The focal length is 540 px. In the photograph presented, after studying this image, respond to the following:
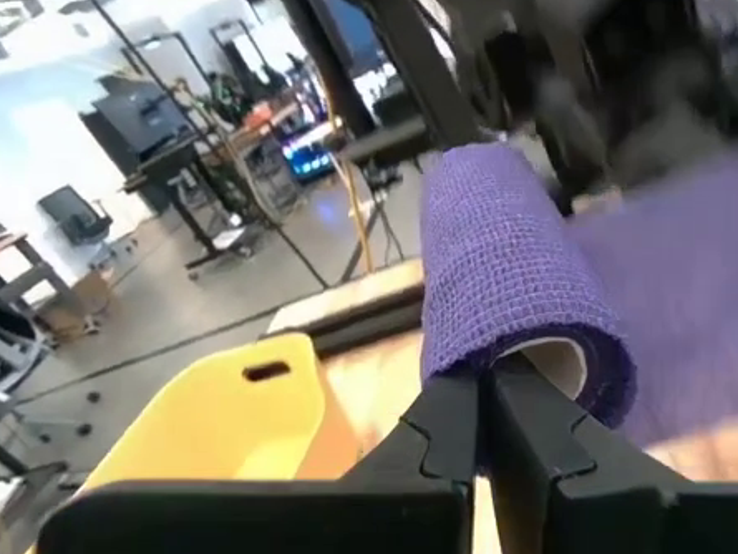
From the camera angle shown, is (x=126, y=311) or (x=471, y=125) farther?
(x=126, y=311)

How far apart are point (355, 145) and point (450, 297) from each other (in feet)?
2.99

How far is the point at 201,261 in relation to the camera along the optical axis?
439.6 cm

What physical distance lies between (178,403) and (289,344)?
13.2 centimetres

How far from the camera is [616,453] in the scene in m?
0.06

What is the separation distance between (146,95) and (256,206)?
42.92 inches

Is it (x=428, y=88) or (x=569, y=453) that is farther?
(x=428, y=88)

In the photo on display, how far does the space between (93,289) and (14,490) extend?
6.677ft

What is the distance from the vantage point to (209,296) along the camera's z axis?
3.76 m

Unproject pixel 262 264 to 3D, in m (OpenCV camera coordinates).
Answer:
(-0.713, -0.085, 3.791)

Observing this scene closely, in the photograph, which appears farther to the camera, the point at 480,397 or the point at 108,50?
the point at 108,50

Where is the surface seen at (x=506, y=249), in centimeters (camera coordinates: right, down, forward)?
(2.7, -0.5, 10.4)

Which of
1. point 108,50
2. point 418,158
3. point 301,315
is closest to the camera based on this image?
point 301,315

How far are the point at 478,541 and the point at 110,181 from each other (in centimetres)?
492.2

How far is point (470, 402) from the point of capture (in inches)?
2.99

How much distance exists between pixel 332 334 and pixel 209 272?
3.73 metres

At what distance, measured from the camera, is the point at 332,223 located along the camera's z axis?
3.77 m

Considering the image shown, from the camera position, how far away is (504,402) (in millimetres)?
78

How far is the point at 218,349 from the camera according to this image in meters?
3.01

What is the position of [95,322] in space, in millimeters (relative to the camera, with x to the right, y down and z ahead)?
(-2042, 344, 4296)

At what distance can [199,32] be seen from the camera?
14.739ft

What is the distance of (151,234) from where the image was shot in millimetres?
5225

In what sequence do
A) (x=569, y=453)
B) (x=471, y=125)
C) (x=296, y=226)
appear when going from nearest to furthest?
(x=569, y=453)
(x=471, y=125)
(x=296, y=226)
